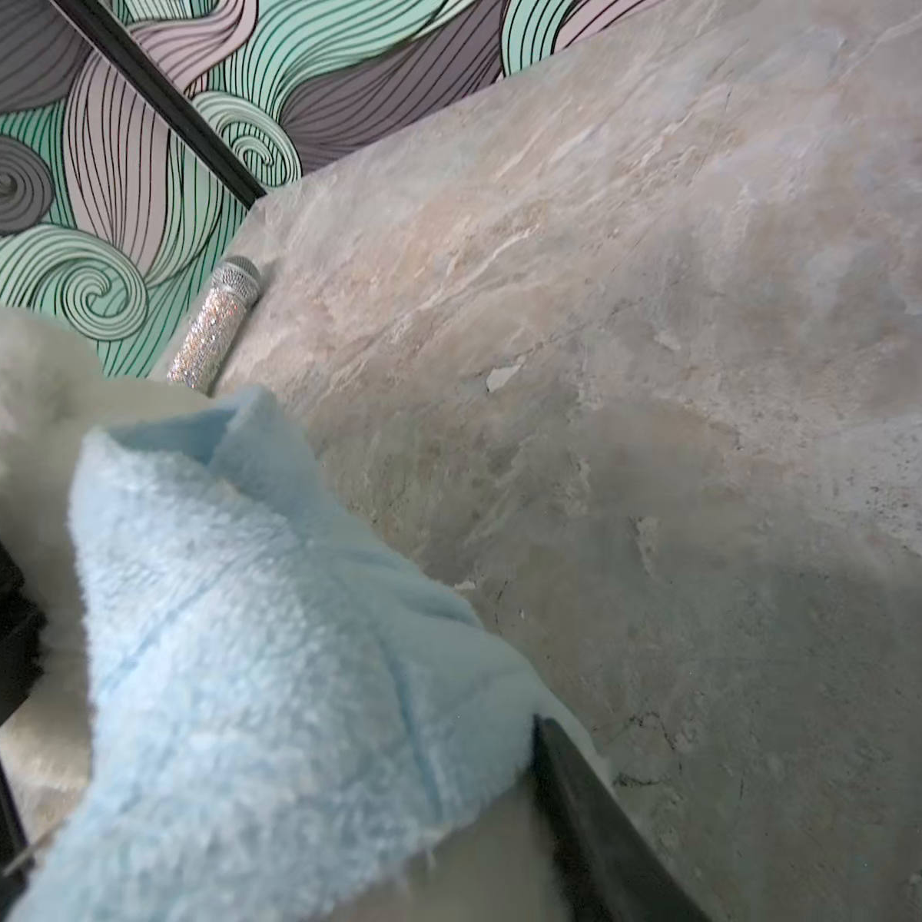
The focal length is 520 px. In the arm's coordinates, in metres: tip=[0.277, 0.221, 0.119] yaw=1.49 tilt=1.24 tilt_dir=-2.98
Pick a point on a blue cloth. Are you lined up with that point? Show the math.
Blue cloth: pixel (292, 721)
Spot straight below the gripper: (602, 821)
Offset right in the image ~ 0.012 m (measured in the arm's xy plane; from this camera angle, the point appears left of the landing spot)
Offset up in the image ~ -0.005 m (measured in the arm's xy plane; from this camera angle, the point appears above the landing spot)
Image right, in the arm's axes = (cos(yaw), sin(yaw)) = (cos(1.49), sin(1.49)) = (0.081, 0.997)
Image up, in the arm's axes = (-sin(yaw), cos(yaw)) = (-0.997, 0.081)
Move = offset right * image right + offset up * image up = 0.012 * (0.081, 0.997) + (-0.005) * (-0.997, 0.081) = (0.006, 0.012) m
Goal = tip + move = (0.277, 0.221) + (0.006, 0.012) = (0.283, 0.233) m
Distance to move = sqrt(0.006**2 + 0.012**2) = 0.013 m
Lined up (within 0.02 m)? 0.013 < 0.02, so yes
